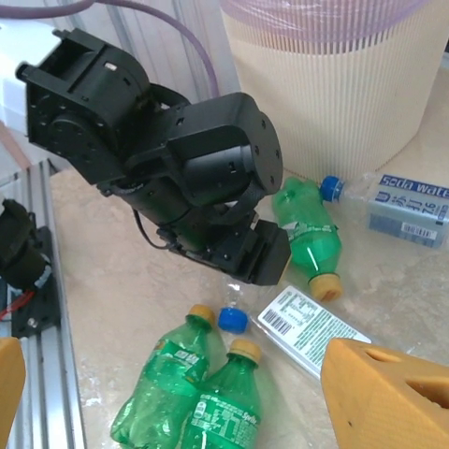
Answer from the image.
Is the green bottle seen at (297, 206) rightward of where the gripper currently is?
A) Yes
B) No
A
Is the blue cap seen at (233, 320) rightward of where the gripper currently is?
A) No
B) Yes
B
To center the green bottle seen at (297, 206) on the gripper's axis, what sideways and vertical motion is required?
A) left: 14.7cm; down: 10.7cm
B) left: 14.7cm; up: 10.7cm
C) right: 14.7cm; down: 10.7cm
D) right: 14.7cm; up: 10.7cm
C
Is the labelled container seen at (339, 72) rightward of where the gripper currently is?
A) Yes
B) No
A
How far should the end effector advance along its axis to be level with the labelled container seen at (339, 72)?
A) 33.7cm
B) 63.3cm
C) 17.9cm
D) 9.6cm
A
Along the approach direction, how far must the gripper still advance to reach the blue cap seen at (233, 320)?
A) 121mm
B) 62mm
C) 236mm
C
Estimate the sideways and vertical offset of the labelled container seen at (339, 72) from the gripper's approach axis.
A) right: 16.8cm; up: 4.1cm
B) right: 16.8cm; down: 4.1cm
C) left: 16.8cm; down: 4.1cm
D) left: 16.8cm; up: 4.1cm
A
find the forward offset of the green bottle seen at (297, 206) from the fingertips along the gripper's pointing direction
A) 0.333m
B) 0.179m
A
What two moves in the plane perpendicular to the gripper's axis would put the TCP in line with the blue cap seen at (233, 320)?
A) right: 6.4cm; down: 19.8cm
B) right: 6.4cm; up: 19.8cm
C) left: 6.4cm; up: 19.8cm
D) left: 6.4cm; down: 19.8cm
A
